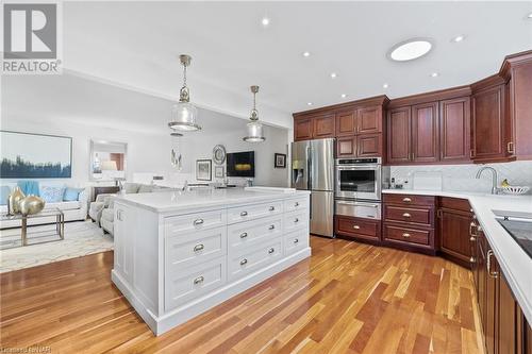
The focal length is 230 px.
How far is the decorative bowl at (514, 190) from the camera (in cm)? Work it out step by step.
Endpoints: (502, 189), (529, 190)
Actual span ≈ 33.6 cm
Span in the image = √((529 - 502)² + (190 - 189)²) = 27 px
Depth = focal length · actual span / span in the image = 230 · 33.6 / 27 = 286.2 cm
